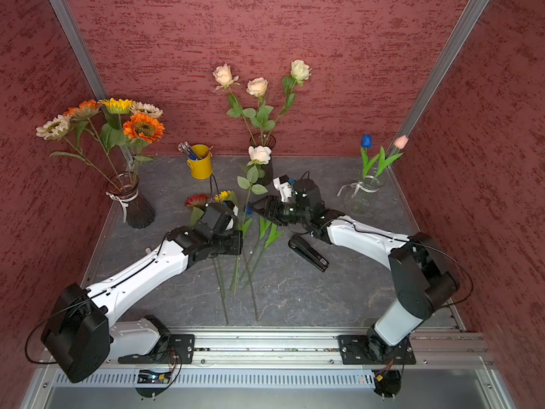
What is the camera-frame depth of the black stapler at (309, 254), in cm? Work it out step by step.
Actual span ≈ 15.2 cm
Edge pixels: (291, 238), (327, 269)
Apparent span = √((327 − 291)² + (269 − 238)²) = 48 px
Focal length ≈ 270 px
Depth = focal length × actual span / apparent span = 270 × 15.2 / 48 = 85.5 cm
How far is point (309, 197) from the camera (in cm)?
68.5
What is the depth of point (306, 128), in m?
1.151
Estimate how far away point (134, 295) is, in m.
0.469
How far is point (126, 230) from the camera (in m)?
0.993
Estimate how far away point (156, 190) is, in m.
1.113
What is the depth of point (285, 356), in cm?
74.9
